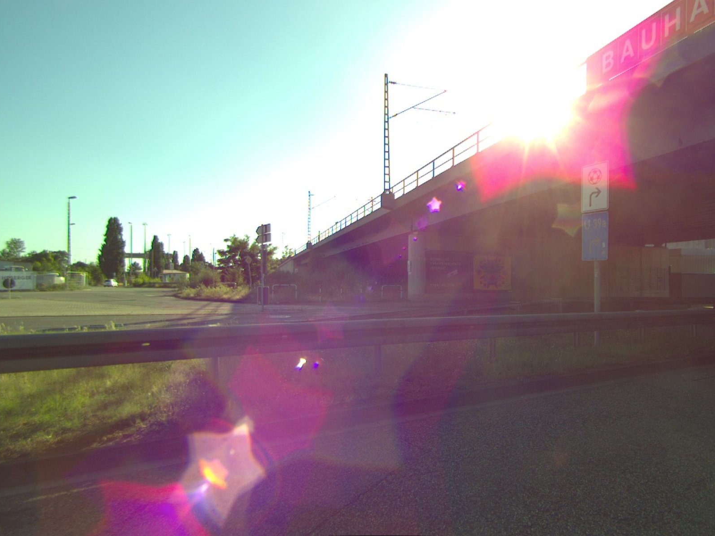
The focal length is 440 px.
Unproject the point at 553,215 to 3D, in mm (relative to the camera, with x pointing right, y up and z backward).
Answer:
(11767, 3039, -25704)

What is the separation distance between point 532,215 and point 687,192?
8.60m

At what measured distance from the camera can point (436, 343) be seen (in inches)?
311

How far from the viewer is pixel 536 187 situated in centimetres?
1754

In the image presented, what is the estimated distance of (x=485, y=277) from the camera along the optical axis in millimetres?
32403

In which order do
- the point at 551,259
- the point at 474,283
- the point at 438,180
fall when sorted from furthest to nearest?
the point at 551,259 → the point at 474,283 → the point at 438,180

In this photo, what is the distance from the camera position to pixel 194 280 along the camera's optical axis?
37.3 metres

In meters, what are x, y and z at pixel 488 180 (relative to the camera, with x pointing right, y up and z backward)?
(6.60, 4.23, -21.76)

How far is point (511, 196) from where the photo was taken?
1967cm

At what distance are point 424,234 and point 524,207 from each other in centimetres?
818

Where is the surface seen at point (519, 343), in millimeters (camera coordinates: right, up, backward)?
(2895, -1292, -7664)

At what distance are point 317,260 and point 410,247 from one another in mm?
40597

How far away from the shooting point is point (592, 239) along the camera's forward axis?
121 ft

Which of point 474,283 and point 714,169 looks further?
point 474,283

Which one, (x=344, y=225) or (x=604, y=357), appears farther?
(x=344, y=225)

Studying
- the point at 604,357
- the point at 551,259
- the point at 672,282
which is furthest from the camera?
the point at 672,282

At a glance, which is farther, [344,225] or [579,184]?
[344,225]

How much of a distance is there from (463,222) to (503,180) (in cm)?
889

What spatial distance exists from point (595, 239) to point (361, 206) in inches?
915

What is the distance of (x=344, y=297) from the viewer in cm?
2880

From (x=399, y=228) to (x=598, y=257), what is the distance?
17.7 meters

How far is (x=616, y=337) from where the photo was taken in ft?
29.2

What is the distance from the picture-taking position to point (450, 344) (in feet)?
25.5
